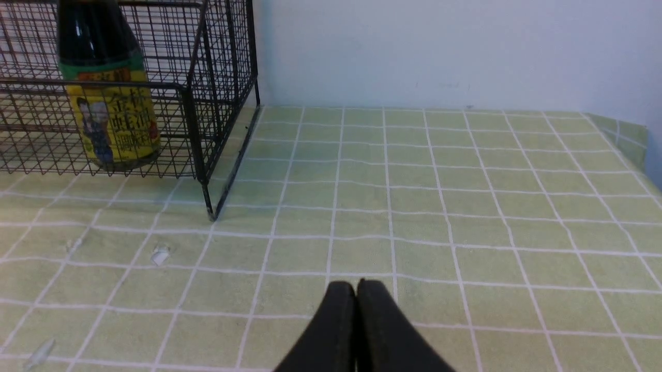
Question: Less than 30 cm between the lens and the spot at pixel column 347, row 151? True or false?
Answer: false

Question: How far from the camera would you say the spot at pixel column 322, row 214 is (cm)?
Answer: 40

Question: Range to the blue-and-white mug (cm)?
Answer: not found

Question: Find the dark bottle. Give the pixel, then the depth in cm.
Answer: column 110, row 104, 34 cm

